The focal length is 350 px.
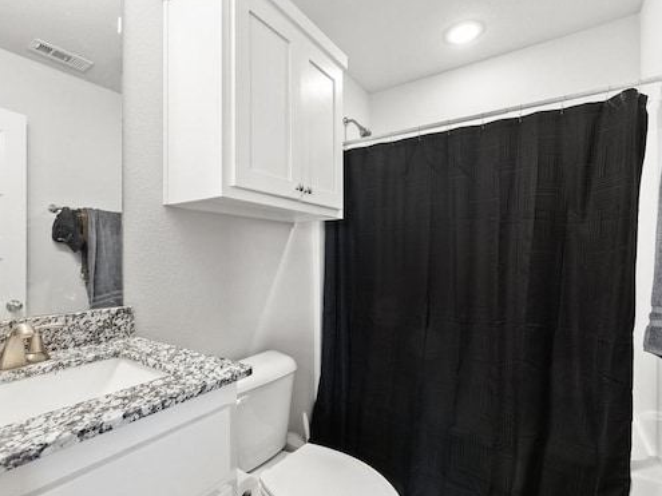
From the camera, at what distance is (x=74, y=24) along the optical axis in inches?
39.0

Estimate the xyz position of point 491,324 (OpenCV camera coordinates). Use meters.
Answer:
(0.67, 0.32, 1.51)

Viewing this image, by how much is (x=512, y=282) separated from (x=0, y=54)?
183 centimetres

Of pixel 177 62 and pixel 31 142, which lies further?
pixel 177 62

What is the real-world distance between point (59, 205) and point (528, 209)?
1.64m

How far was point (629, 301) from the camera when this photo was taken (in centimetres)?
127

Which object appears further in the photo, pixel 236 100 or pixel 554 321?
pixel 554 321

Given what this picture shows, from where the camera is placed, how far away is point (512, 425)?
1.46 m

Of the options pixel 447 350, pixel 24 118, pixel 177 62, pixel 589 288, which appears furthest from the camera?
pixel 447 350

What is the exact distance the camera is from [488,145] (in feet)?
5.04

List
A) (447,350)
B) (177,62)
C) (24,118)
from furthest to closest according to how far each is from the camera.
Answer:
(447,350), (177,62), (24,118)

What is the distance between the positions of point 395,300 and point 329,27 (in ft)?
4.60

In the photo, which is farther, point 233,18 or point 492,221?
point 492,221

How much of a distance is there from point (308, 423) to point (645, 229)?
1904 millimetres

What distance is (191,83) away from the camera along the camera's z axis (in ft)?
3.59

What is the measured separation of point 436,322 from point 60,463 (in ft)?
4.68

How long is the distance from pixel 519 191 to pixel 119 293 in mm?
1538

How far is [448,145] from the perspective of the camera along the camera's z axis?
1.62 meters

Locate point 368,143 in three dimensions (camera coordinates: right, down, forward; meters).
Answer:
(0.20, -0.58, 1.94)

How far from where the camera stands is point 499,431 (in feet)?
4.88

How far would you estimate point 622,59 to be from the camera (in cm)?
182

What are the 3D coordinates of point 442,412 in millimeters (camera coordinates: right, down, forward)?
(492, 739, 1596)

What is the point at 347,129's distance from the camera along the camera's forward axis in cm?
216
